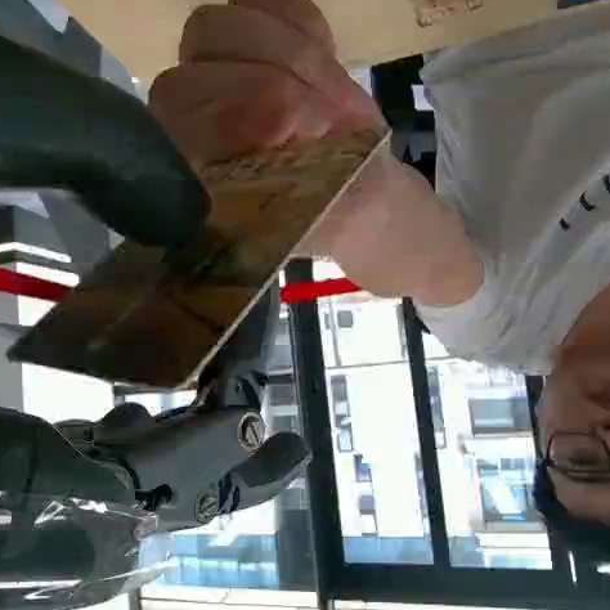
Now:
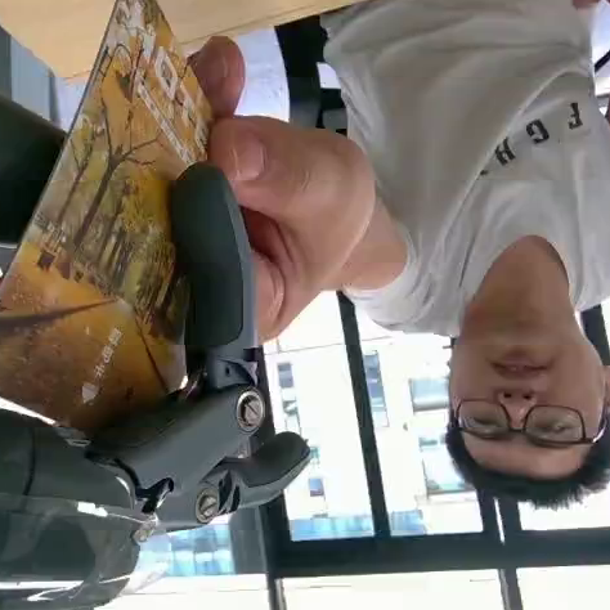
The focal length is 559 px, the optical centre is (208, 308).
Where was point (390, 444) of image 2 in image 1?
[449, 468]
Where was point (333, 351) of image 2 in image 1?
[395, 370]
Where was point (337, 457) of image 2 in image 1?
[389, 476]
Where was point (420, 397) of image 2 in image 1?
[481, 418]
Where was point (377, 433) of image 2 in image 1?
[438, 456]
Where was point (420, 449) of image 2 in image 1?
[478, 473]
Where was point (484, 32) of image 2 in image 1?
[597, 61]
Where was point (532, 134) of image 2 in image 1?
out of view
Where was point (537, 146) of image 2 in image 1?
out of view
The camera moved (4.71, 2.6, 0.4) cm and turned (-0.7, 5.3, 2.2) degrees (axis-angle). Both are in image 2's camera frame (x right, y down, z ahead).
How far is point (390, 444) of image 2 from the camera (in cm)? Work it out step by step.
In image 1: (449, 468)
Lens distortion: small
Corrected for the turn = (449, 468) rotated by (0.7, -5.3, -2.2) degrees = (395, 447)
Disparity in x = 395 − 390 = 5 px, too small to triangulate
Estimated depth ≈ 344.9 cm
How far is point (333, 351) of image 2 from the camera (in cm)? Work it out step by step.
In image 1: (395, 370)
Lens distortion: small
Corrected for the turn = (395, 370) rotated by (0.7, -5.3, -2.2) degrees = (341, 356)
Disparity in x = 341 − 333 = 8 px, too small to triangulate
Estimated depth ≈ 360.9 cm
